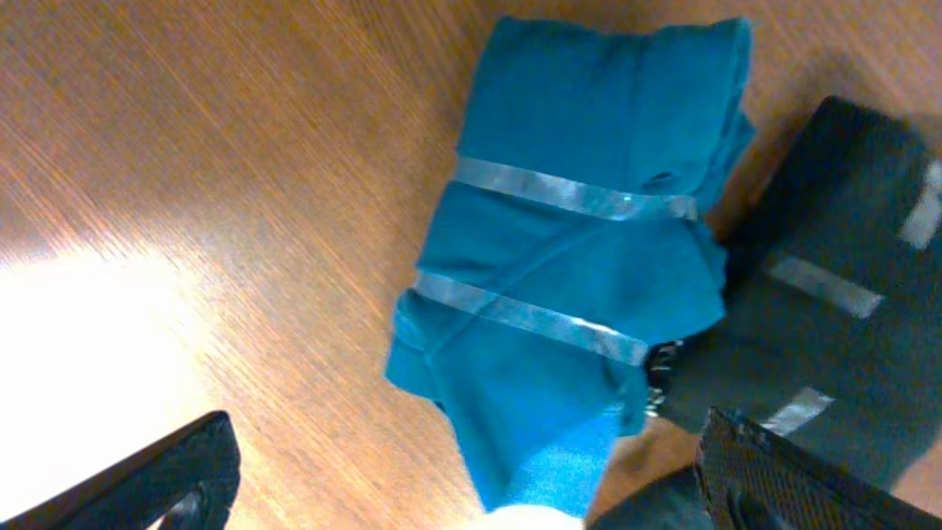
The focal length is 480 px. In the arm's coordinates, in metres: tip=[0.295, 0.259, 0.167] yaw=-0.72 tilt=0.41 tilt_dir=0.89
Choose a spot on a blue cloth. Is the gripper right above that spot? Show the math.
Blue cloth: pixel (604, 111)
Spot straight below the gripper: (475, 326)
Error right in the image ≈ 0.053 m
Error up in the image ≈ 0.093 m
Image right, in the arm's axes = (cos(yaw), sin(yaw)) = (cos(-0.72), sin(-0.72)) = (0.752, -0.659)
Image up, in the arm's axes = (-sin(yaw), cos(yaw)) = (0.659, 0.752)
Move = error right * image right + error up * image up = 0.053 * (0.752, -0.659) + 0.093 * (0.659, 0.752) = (0.101, 0.035) m
Goal = tip + move = (0.295, 0.259) + (0.101, 0.035) = (0.396, 0.294) m
Length of the move = sqrt(0.101^2 + 0.035^2) = 0.107 m
Lined up (within 0.02 m)? 0.107 >= 0.02, so no
